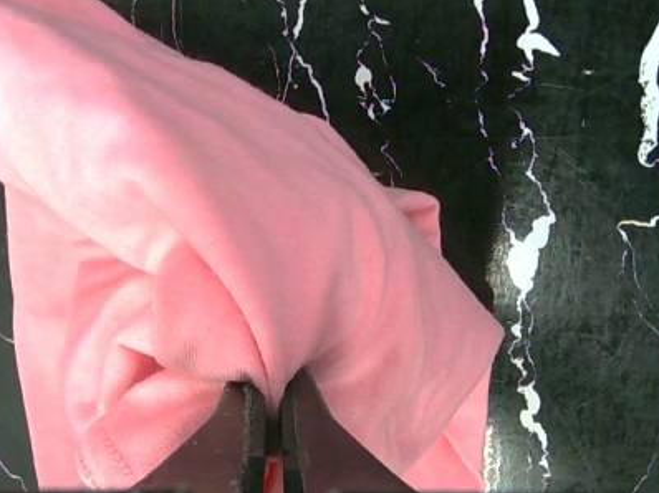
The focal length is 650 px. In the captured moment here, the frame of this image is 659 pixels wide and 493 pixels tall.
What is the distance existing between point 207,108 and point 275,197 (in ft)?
0.094

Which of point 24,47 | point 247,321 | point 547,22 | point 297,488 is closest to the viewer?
point 297,488

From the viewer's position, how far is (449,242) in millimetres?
236

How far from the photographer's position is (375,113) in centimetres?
23.5

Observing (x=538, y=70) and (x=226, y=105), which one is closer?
(x=226, y=105)

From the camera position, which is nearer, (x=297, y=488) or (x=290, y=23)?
(x=297, y=488)

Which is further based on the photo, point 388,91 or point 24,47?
point 388,91

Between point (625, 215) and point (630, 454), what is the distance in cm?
8.6

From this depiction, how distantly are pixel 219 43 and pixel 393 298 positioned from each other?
131 mm

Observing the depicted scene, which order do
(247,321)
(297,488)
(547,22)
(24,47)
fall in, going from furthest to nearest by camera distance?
(547,22) → (24,47) → (247,321) → (297,488)

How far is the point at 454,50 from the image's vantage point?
0.228 m

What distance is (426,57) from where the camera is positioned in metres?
0.229

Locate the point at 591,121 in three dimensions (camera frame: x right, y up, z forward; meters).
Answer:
(0.086, 0.041, 0.223)

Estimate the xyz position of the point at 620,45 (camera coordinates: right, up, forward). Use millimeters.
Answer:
(93, 64, 218)

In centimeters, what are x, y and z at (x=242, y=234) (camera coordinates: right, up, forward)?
(-1.9, 0.3, 13.7)

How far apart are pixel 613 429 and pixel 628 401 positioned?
0.038 ft

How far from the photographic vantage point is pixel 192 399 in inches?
5.11

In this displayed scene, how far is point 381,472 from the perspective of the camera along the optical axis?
85mm

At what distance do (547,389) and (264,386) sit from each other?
0.486 feet

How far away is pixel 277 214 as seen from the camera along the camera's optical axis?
0.146 metres

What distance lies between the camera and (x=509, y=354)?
0.238m

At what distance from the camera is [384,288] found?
159 millimetres

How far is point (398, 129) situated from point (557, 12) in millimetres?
62
